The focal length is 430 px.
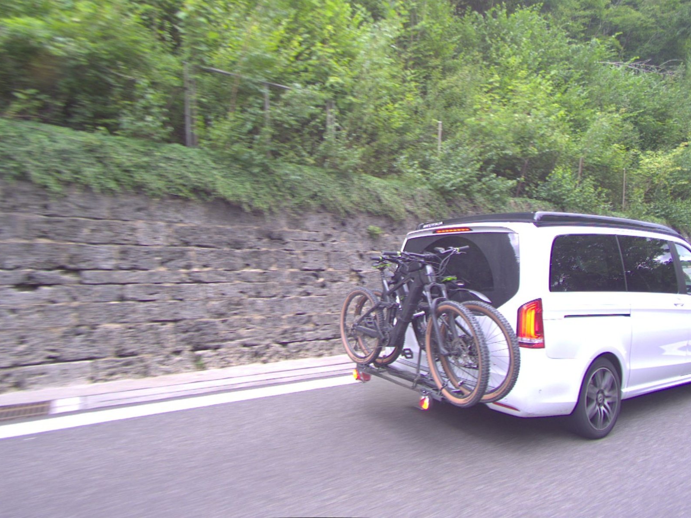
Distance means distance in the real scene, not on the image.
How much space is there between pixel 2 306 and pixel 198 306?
210 centimetres

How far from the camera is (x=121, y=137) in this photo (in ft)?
18.1

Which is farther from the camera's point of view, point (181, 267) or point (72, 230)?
point (181, 267)

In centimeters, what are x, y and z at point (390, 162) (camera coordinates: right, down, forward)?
(100, -210, 978)

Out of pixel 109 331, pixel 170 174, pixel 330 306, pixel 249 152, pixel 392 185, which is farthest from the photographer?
pixel 392 185

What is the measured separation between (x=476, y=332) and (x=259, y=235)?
13.3 ft

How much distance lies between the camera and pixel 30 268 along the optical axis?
183 inches

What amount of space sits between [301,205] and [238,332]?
223 cm

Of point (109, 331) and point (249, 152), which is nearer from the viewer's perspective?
point (109, 331)

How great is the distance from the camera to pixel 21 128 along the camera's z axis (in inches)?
192

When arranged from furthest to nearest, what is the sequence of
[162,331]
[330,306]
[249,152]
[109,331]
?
1. [249,152]
2. [162,331]
3. [109,331]
4. [330,306]

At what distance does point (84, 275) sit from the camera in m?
4.89

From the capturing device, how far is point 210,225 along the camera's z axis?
5914 millimetres

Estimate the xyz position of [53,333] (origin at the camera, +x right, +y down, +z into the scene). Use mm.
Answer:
(-3281, 804, 4600)

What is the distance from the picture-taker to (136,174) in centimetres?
552

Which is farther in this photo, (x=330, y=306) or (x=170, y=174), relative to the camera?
(x=170, y=174)

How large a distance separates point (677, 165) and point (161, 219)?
16.8 metres

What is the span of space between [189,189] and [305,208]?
6.06 ft

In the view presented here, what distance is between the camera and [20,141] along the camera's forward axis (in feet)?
15.8

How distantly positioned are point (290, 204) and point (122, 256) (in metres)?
2.58

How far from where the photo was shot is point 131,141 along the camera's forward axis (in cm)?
552

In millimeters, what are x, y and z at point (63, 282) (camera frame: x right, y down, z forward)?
(-3268, 268, 4754)

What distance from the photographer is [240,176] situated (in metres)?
6.26
